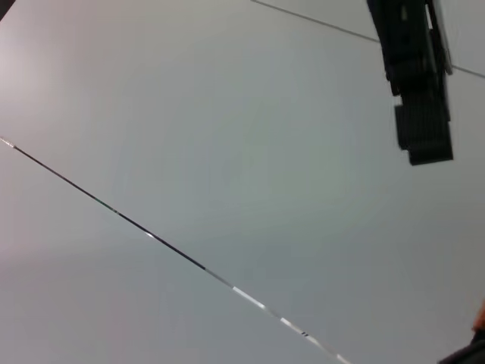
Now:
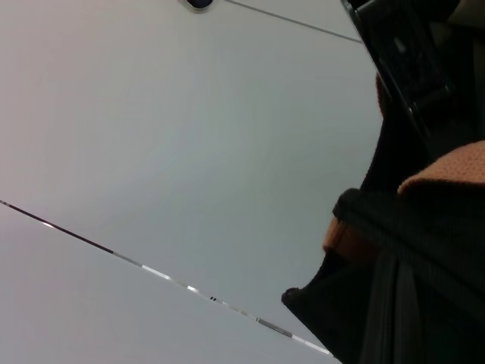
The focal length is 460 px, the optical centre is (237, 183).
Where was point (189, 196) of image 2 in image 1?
[288, 224]
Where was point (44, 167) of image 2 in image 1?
[153, 181]
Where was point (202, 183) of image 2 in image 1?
[303, 212]
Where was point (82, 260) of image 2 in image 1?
[178, 274]
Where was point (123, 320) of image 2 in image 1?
[211, 340]
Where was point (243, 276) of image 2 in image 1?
[338, 315]
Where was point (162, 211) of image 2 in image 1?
[260, 236]
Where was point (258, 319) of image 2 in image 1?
out of view
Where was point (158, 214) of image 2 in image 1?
[255, 239]
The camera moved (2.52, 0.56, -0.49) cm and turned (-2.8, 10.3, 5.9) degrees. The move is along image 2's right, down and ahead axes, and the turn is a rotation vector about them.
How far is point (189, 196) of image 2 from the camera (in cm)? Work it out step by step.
In image 1: (288, 224)
Lens distortion: small
Corrected for the turn = (288, 224) rotated by (2.8, -10.3, -5.9) degrees = (208, 200)
Shift in x = 208 - 189 = 19 px
Pixels from centre = 208 - 237 = -29 px
Depth = (focal length * move right - pixels from centre * move ahead) / shift = (460 * 2.52 - (-29) * (-0.49)) / 19 = (1159.2 - 14.21) / 19 = 1144.99 / 19 = 60.3 cm
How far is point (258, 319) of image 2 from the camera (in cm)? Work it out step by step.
In image 1: out of view, so can't triangulate
Depth by eye ≈ 56.0 cm
